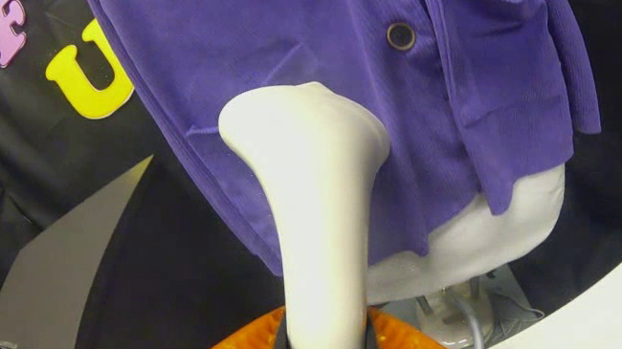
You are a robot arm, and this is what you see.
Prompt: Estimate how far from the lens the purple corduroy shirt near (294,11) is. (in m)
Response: 0.204 m.

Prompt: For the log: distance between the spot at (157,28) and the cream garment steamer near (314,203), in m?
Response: approx 0.213 m

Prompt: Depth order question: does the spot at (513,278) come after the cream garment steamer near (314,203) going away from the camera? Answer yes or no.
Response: yes

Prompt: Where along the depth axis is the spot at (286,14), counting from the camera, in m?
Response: The spot at (286,14) sits about 0.205 m away.

